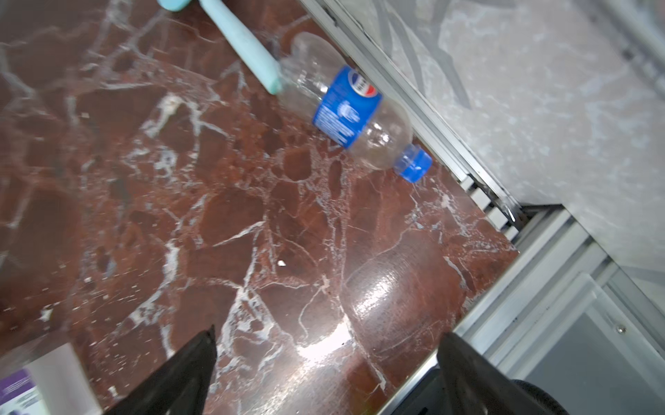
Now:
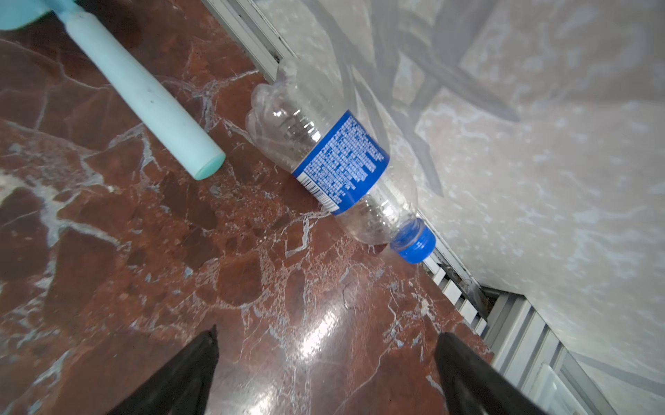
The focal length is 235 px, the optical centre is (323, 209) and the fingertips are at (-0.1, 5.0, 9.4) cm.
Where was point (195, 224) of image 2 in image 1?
[269, 125]
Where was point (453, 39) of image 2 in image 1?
out of view
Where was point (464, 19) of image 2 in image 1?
out of view
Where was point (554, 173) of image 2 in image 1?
[554, 48]
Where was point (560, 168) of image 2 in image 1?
[558, 41]
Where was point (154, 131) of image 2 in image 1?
[246, 61]
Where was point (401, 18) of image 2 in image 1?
out of view
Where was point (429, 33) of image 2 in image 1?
out of view
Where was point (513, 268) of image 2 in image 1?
[545, 172]
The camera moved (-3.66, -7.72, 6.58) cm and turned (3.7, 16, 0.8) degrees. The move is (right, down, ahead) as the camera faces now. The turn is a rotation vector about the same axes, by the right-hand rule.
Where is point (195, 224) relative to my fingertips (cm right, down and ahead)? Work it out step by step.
Match in image 1: (269, 125)
Lens distortion: small, but non-square pixels can throw off triangulation
Depth by eye ≈ 16.5 cm
Right of the camera = (x - centre x) · depth / focal length = (195 - 323) · 16.5 / 235 = -9.0 cm
Down from the camera = (y - centre y) · depth / focal length = (224 - 209) · 16.5 / 235 = 1.1 cm
From the fingertips = (right, down, depth) - fingertips = (-9.0, 1.1, 16.5) - (-0.1, 5.0, 9.4) = (-8.9, -3.9, 7.1) cm
Between the fingers? no
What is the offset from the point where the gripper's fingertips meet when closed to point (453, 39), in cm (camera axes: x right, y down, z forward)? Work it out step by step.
Match in image 1: out of view, so can't triangulate
Depth by eye ≈ 14.1 cm
Right of the camera ≈ 7.9 cm
Down from the camera ≈ -9.6 cm
From the fingertips = (right, down, depth) - fingertips = (7.9, -9.6, 14.1) - (-0.1, 5.0, 9.4) = (8.0, -14.6, 4.7) cm
Between the fingers? no
